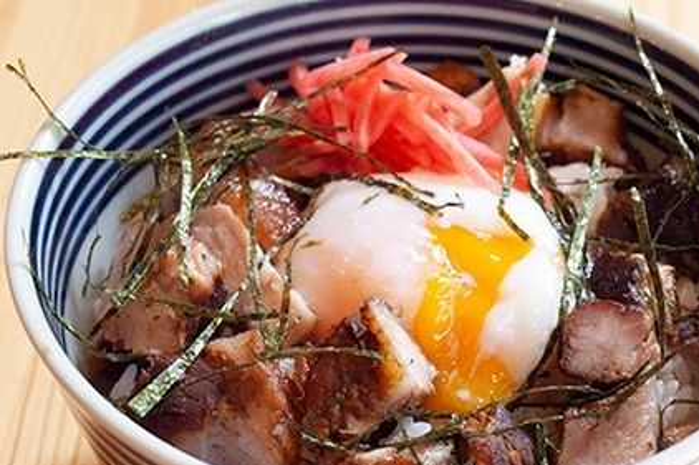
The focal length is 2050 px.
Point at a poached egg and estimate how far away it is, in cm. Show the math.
Pixel: (438, 277)
Edge pixels: (312, 217), (550, 333)
Apparent size = √((550 − 312)² + (333 − 217)²) = 265 px
Physical size ≈ 4.9 cm
Depth = focal length × physical size / apparent size = 2050 × 4.9 / 265 = 37.9 cm
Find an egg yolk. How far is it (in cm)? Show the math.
Pixel: (464, 316)
Edge pixels: (457, 412), (471, 230)
Apparent size = √((471 − 457)² + (412 − 230)²) = 183 px
Physical size ≈ 3.3 cm
Depth = focal length × physical size / apparent size = 2050 × 3.3 / 183 = 37.0 cm
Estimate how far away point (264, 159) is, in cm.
41.7
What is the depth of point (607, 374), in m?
0.36
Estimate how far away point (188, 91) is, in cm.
41.6
